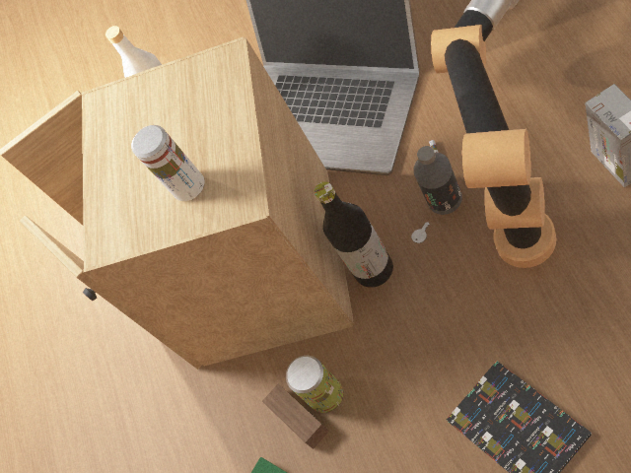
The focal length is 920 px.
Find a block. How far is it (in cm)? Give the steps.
Position in the image: (295, 416)
Opposite edges: (271, 392), (320, 439)
Size in pixels = √((320 - 271)² + (439 - 392)²) = 68 px
Physical size ≈ 11.9 cm
Distance from the camera = focal length × physical size / size in pixels = 920 × 11.9 / 68 = 161.0 cm
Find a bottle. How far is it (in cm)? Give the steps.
Position in the image: (354, 238)
Opposite edges: (332, 246), (369, 221)
Size in pixels = √((369 - 332)² + (246 - 221)²) = 45 px
Physical size ≈ 7.4 cm
Distance from the camera = focal length × physical size / size in pixels = 920 × 7.4 / 45 = 151.3 cm
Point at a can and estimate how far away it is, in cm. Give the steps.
Position in the image: (315, 383)
Opposite edges: (301, 397), (328, 371)
Size in pixels = √((328 - 301)² + (397 - 371)²) = 37 px
Physical size ≈ 6.1 cm
Distance from the camera = focal length × physical size / size in pixels = 920 × 6.1 / 37 = 151.7 cm
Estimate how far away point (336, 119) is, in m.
1.872
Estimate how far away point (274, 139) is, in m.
1.471
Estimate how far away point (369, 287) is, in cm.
169.2
